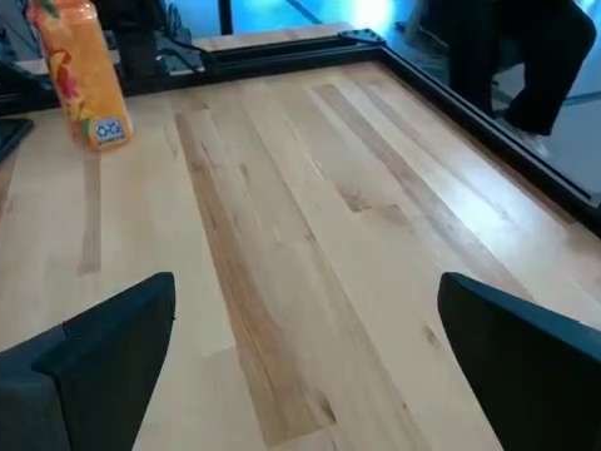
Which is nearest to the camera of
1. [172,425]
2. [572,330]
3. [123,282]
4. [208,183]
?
[572,330]

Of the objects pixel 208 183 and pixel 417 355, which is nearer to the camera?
pixel 417 355

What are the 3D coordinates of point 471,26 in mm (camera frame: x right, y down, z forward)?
(686, -799, 1667)

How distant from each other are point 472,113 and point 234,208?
322 mm

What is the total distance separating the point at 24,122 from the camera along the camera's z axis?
491mm

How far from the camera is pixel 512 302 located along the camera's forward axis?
0.287ft

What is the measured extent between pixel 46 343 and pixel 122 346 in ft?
0.043

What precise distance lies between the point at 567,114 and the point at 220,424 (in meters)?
2.432

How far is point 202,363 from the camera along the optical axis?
0.280 meters

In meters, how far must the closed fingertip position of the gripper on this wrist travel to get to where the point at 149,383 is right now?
0.047

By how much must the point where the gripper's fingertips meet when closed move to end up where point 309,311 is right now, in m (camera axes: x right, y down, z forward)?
(0.002, 0.048, 0.206)

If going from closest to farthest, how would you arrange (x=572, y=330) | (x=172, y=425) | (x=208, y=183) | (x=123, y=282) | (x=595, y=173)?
1. (x=572, y=330)
2. (x=172, y=425)
3. (x=123, y=282)
4. (x=208, y=183)
5. (x=595, y=173)

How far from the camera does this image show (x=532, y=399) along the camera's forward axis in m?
0.076

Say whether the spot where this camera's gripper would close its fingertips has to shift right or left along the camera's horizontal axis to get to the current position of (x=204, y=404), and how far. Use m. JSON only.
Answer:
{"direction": "left", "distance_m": 0.067}

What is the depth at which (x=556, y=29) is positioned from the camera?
5.293 ft

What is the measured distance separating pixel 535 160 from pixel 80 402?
48.0 centimetres

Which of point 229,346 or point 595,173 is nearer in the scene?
point 229,346

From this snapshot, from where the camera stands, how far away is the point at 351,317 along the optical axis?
31.3 cm

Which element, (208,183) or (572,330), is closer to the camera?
(572,330)

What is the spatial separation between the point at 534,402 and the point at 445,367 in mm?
229

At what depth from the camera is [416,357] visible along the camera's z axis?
0.955 feet

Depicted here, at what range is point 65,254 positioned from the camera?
1.137 feet

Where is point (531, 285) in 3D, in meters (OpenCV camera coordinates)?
(0.188, 0.049, 0.341)

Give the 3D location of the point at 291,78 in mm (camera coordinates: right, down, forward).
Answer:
(-15, -220, 609)

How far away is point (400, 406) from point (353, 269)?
0.378ft

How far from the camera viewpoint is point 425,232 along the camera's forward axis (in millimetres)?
382

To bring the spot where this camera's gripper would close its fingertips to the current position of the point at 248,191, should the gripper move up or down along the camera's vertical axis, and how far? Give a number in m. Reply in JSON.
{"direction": "up", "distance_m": 0.054}
